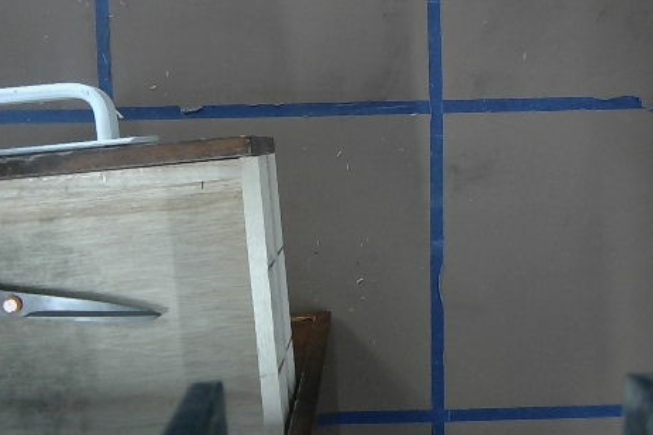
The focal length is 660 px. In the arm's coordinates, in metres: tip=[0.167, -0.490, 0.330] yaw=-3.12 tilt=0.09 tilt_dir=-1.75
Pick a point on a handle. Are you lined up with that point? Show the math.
Handle: at (50, 92)
Spot straight below the gripper: (383, 229)
Error right in the picture ≈ -0.170 m
Error up in the picture ≈ 0.093 m
Picture right, in the arm's axes = (cos(yaw), sin(yaw)) = (cos(-3.12), sin(-3.12)) = (-1.000, -0.022)
Picture up, in the arm's axes = (-sin(yaw), cos(yaw)) = (0.022, -1.000)
Move = error right * picture right + error up * picture up = -0.170 * (-1.000, -0.022) + 0.093 * (0.022, -1.000) = (0.172, -0.089) m
Target = tip + move = (0.167, -0.490) + (0.172, -0.089) = (0.339, -0.579) m
Length of the move = sqrt(0.172^2 + (-0.089)^2) = 0.194 m
Lined up (within 0.02 m)? 0.194 >= 0.02, so no
